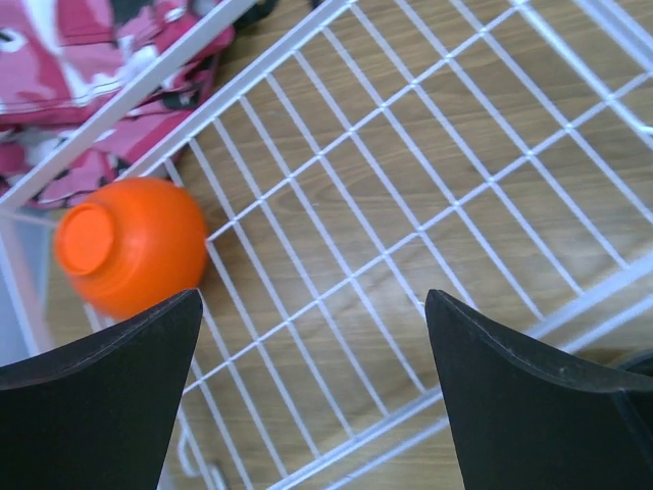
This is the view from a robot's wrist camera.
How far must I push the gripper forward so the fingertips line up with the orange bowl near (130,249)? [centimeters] 8.4 cm
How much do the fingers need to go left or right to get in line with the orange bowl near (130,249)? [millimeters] Left: 122 mm
